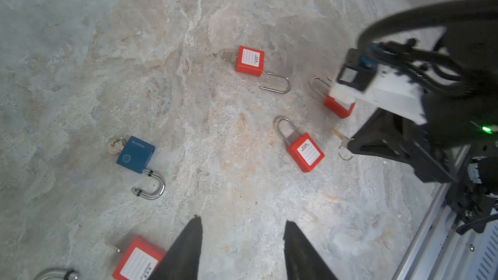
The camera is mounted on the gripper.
The distance from the gripper fingertips to the cropped red padlock @ (305, 152) is what?

about 23.7 cm

how far to the blue padlock @ (137, 152) from the fingertips

about 22.1 cm

